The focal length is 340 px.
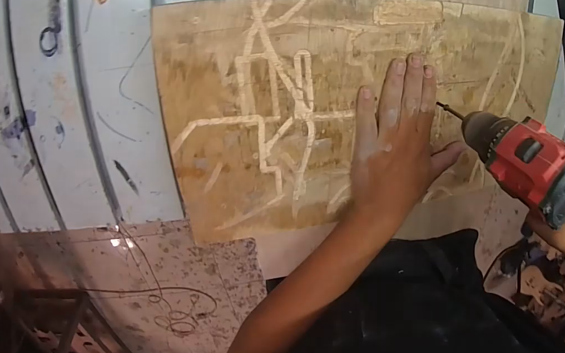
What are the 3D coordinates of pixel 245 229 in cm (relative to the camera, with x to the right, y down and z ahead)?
(-4.4, 6.2, 39.6)

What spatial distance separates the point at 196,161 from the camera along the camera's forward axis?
13.37 inches

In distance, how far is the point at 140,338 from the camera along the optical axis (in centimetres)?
176.9

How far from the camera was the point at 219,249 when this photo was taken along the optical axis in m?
1.548

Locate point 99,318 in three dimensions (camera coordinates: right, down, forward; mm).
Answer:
(-1099, 827, 1654)

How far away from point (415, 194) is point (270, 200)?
0.161m

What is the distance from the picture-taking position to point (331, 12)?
0.925 ft

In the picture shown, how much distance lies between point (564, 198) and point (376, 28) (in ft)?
0.749

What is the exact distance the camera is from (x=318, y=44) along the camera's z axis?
29.8cm

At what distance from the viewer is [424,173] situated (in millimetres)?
359

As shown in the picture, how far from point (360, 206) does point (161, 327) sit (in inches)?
71.21

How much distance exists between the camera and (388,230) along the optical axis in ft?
1.185

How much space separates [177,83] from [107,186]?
0.203 metres

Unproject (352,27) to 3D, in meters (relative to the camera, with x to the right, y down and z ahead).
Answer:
(0.062, -0.139, 0.293)

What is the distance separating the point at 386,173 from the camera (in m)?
0.348

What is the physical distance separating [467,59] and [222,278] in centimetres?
153.8

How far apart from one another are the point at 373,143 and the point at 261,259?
22.6 cm

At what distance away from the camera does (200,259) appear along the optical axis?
155.5 centimetres

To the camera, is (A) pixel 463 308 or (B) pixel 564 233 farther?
(A) pixel 463 308
